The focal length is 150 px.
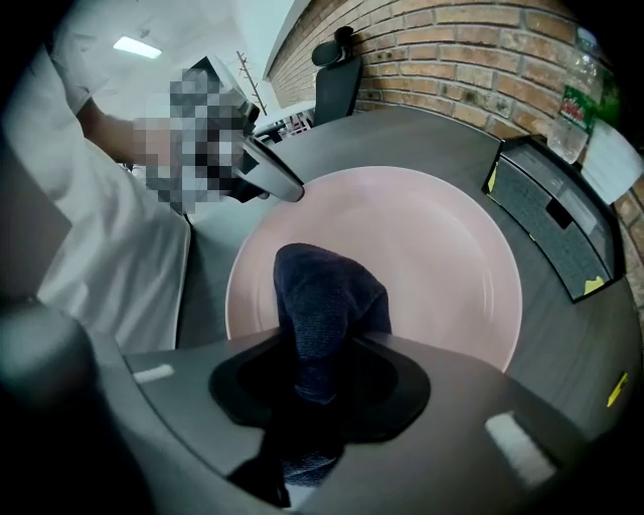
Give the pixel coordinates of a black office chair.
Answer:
[337, 75]

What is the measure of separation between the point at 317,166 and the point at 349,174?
0.128 meters

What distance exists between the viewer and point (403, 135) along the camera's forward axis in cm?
27.1

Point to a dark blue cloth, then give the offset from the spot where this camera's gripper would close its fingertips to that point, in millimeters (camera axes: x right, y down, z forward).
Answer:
(327, 286), offset (11, -30, -11)

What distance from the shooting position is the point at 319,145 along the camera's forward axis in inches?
13.12

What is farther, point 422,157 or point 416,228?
point 422,157

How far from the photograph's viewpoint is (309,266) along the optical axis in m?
0.106

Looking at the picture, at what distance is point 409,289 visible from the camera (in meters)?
0.119

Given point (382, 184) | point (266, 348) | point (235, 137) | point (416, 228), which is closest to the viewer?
point (266, 348)

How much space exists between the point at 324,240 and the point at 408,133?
348 millimetres

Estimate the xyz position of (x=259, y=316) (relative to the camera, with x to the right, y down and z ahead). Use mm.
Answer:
(-59, 61, 129)

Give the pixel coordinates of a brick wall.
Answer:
(454, 50)

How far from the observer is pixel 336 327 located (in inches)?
3.10

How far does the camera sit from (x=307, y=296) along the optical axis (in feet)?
0.302

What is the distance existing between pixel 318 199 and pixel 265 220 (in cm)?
6.9

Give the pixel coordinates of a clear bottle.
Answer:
(578,95)

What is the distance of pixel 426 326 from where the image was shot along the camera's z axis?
0.095 metres

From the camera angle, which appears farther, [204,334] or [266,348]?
[204,334]

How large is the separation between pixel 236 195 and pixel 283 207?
0.079 meters

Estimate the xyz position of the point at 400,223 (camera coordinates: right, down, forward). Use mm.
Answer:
(86, -30, 152)

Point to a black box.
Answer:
[564,221]

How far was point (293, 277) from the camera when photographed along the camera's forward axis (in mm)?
105
